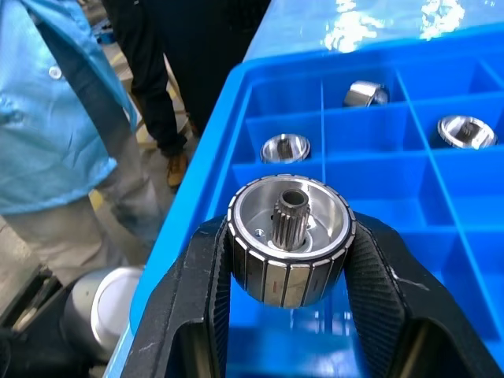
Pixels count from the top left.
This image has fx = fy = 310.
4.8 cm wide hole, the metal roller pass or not yes
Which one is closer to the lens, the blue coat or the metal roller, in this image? metal roller
